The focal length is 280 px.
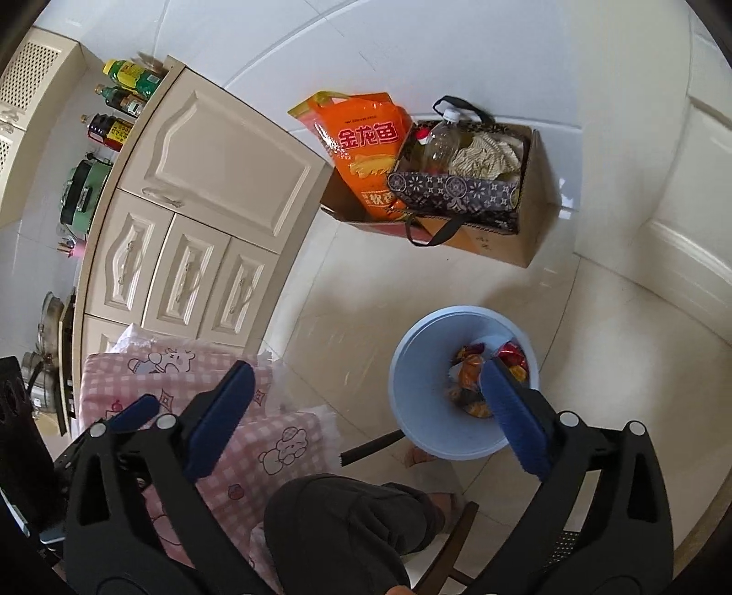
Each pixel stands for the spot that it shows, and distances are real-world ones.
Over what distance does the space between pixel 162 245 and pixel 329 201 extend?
55.4 cm

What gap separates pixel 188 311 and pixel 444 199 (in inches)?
34.43

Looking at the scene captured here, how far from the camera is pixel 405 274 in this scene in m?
0.82

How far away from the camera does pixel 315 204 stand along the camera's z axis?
1.10m

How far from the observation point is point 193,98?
599 millimetres

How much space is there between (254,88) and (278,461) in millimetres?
868

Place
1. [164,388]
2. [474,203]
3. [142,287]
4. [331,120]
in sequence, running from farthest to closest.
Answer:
[142,287] → [331,120] → [474,203] → [164,388]

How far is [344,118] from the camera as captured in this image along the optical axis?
58.6 centimetres

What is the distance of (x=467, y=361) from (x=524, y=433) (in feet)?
1.83

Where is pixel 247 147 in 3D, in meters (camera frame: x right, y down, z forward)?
(-0.401, -0.448, 0.806)

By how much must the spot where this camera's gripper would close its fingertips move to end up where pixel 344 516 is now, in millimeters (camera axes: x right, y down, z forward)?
(-26, 213, 95)

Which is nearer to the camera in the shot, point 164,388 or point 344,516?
point 344,516

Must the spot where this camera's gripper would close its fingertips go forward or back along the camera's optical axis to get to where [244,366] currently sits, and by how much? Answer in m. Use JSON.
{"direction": "back", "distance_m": 0.027}

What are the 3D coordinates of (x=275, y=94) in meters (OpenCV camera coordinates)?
(-0.257, -0.520, 0.625)

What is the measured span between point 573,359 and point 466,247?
389 millimetres

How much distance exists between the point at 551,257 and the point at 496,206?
0.30 meters

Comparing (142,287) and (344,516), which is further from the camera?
(142,287)

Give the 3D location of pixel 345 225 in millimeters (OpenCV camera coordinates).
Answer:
(-81, -204, 1012)

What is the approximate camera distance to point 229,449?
25.1 centimetres

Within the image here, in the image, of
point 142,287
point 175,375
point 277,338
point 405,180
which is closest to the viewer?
point 175,375

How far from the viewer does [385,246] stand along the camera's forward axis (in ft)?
2.92

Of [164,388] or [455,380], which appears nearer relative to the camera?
[164,388]

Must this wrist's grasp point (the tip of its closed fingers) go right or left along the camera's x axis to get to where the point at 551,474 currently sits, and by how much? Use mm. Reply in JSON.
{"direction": "right", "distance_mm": 42}

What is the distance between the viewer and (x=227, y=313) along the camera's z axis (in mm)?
958

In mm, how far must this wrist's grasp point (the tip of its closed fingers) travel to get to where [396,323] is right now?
680

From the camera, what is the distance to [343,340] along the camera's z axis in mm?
896

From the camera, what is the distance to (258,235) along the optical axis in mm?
956
